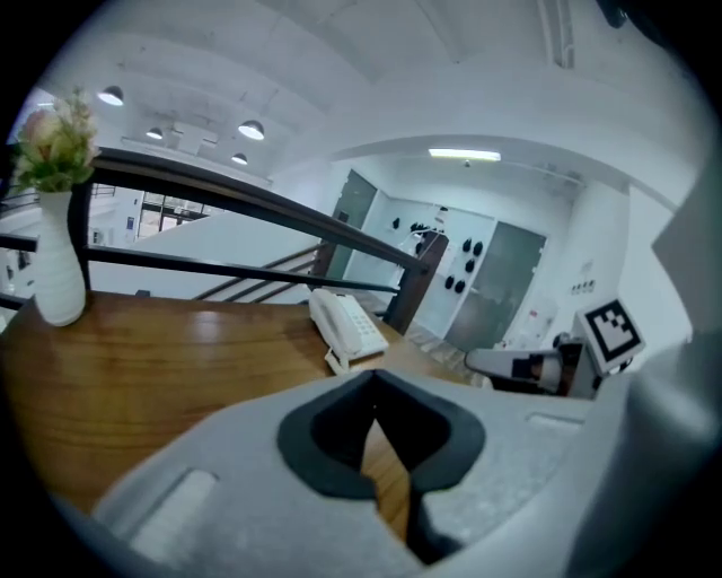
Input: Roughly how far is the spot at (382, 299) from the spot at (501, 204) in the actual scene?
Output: Estimated: 3.56m.
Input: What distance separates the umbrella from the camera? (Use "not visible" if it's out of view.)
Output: not visible
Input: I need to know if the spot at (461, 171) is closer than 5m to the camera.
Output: Yep.
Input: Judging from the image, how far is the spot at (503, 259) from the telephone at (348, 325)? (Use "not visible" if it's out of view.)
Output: roughly 3.77m
